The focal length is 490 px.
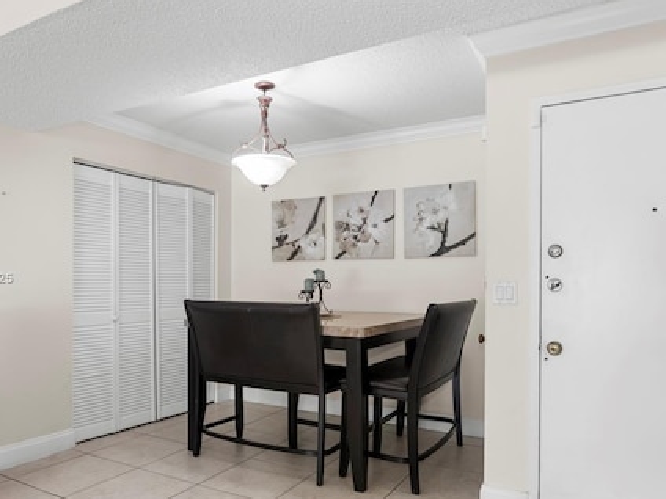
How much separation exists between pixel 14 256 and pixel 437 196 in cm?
295

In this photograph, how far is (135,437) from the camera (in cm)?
346

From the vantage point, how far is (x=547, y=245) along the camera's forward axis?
227cm

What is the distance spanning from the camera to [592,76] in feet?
7.32

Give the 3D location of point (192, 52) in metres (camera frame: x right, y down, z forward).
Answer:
(-0.59, -0.82, 2.06)

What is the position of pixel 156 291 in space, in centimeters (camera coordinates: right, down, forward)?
(-147, 35, 397)

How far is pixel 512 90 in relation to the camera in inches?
93.9

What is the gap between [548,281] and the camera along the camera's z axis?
226cm

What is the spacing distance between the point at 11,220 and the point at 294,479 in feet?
7.64

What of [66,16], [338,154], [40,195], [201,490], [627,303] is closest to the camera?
[66,16]

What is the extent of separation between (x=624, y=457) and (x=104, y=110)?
121 inches

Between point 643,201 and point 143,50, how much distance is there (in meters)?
2.17

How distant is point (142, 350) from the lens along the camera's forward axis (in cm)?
383

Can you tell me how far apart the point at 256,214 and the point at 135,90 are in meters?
2.26

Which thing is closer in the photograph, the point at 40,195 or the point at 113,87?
the point at 113,87

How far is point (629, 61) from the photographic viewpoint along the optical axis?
2.17 meters

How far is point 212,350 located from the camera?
2.99m

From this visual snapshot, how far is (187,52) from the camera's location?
2.06 m

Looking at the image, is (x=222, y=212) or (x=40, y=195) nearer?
(x=40, y=195)

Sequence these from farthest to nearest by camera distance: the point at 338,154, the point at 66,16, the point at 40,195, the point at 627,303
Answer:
the point at 338,154, the point at 40,195, the point at 627,303, the point at 66,16

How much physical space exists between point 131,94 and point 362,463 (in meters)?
2.27

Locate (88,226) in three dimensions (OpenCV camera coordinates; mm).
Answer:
(-1773, -160, 3470)

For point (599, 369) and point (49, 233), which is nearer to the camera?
point (599, 369)
